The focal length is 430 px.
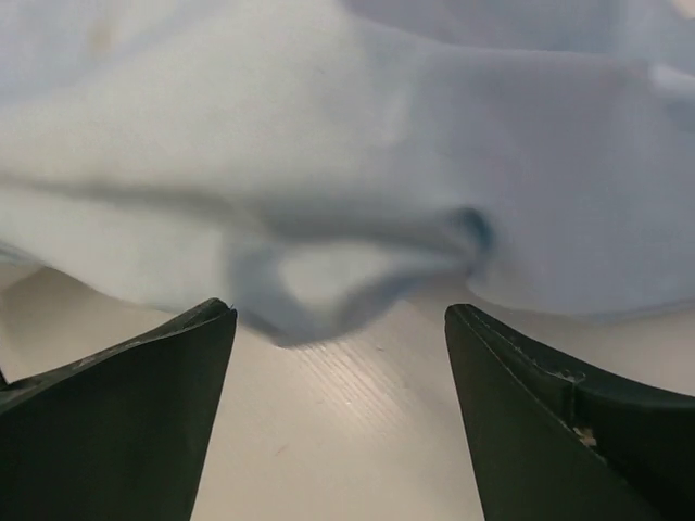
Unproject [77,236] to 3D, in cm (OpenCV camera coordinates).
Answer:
(-14.7, -1.2, 23.2)

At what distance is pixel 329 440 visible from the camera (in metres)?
0.321

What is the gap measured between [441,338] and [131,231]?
20.9 cm

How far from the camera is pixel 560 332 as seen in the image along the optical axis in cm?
27.4

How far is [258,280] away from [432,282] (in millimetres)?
137

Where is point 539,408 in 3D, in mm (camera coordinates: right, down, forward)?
(37, 28, 79)

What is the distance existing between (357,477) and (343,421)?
0.040 meters

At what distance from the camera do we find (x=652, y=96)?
241mm

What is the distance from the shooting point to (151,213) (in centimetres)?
22.4

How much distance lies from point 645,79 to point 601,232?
92 millimetres

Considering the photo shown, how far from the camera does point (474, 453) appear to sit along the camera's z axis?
11.8 cm

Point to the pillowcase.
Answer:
[380,163]

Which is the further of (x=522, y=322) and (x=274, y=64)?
(x=522, y=322)

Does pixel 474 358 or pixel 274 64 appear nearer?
pixel 474 358

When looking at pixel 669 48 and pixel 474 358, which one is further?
pixel 669 48

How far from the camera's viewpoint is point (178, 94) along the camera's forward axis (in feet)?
0.690

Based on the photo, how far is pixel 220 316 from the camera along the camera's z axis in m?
0.137

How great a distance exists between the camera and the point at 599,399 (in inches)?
2.47
